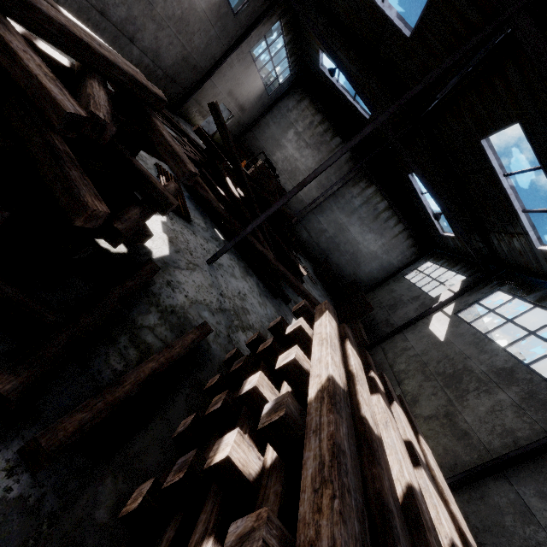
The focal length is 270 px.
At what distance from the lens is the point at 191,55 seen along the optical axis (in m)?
11.7

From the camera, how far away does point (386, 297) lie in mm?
18953

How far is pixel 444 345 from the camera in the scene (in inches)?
437

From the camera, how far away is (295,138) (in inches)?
813

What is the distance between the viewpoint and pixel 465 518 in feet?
19.9

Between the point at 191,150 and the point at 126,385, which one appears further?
the point at 191,150

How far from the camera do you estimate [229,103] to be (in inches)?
656

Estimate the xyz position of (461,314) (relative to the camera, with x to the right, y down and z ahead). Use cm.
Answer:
(2614, 575, 3794)

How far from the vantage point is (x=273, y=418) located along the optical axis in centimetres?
175

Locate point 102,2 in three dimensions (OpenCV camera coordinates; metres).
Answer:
(-4.97, -7.87, 7.93)

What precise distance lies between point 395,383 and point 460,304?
16.6 feet

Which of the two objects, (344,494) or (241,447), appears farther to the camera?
(241,447)

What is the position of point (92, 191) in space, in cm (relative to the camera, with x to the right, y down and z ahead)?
(-168, -76, 254)

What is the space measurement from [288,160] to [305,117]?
125 inches

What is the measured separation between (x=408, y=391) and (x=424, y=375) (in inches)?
34.9

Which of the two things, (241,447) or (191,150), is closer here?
(241,447)

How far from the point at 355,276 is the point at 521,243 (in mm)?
11909

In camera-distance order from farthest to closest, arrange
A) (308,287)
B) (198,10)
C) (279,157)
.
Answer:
1. (279,157)
2. (308,287)
3. (198,10)

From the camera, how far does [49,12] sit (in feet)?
8.34

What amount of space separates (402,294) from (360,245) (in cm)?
542

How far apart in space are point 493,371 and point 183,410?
977 cm

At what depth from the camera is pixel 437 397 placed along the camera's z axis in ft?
30.4

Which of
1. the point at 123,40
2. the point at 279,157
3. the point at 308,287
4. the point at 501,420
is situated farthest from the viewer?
the point at 279,157
